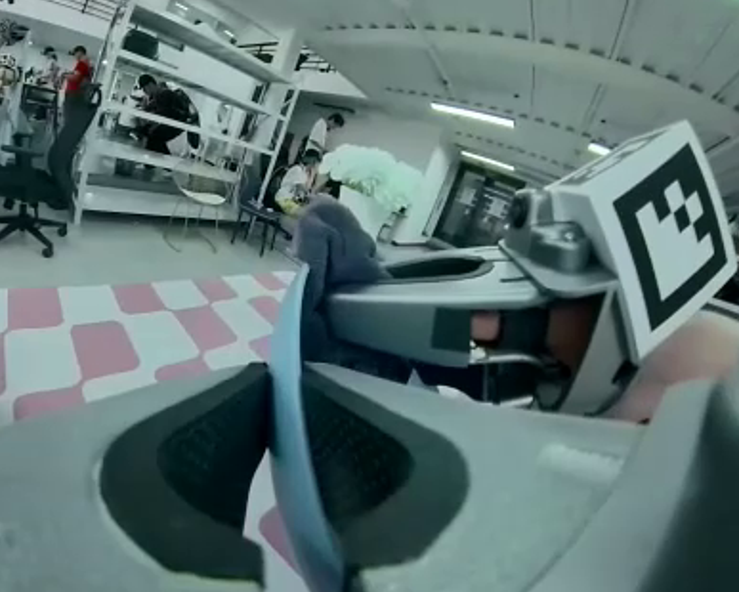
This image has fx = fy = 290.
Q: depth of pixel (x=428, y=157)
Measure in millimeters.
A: It's roughly 4834 mm from the lens.
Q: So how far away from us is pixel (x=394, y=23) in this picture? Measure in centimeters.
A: Around 236.5 cm.
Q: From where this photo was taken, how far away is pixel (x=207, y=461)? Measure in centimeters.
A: It's roughly 7.3 cm from the lens.
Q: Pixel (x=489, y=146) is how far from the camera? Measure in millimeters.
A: It's about 4969 mm away.
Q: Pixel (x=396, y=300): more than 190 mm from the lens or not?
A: No.
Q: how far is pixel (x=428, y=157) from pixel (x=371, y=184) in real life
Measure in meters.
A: They're about 5.157 m apart.
